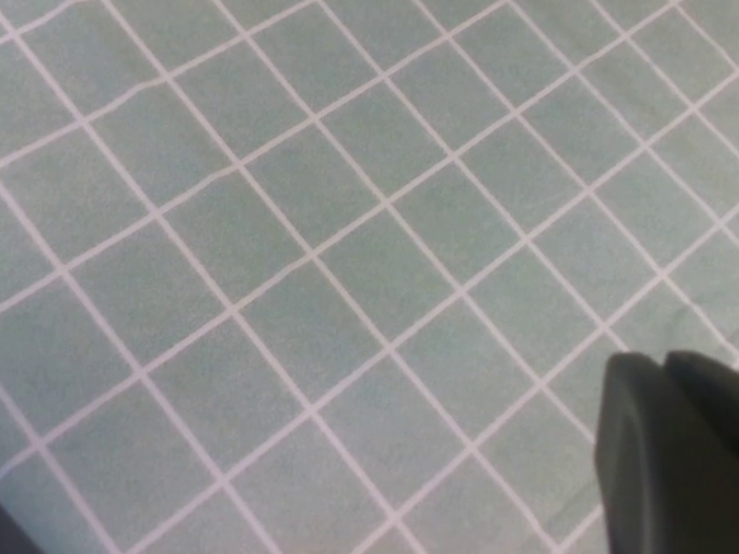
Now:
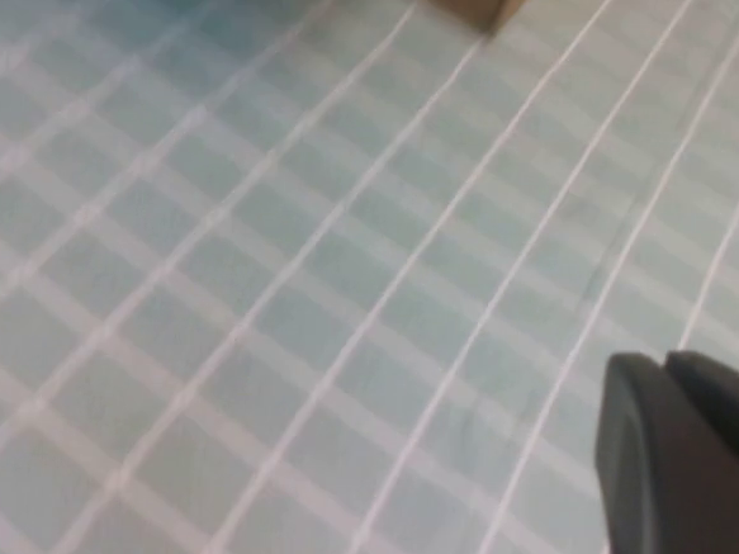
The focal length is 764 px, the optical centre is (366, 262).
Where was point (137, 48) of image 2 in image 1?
out of view
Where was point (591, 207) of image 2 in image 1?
out of view
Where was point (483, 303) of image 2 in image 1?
[720, 208]
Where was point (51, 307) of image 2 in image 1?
[270, 87]
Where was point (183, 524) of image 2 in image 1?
[357, 344]
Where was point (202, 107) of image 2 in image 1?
out of view
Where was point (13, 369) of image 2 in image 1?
[224, 142]
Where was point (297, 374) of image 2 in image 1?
[500, 229]
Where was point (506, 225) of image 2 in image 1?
out of view
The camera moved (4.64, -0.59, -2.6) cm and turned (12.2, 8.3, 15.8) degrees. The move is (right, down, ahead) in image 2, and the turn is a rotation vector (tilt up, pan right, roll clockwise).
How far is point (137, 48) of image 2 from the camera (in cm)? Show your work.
Match in image 1: out of view, so can't triangulate
Depth: about 44.3 cm
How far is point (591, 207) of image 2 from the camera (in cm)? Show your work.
Match in image 1: out of view, so can't triangulate
Depth: about 44.9 cm
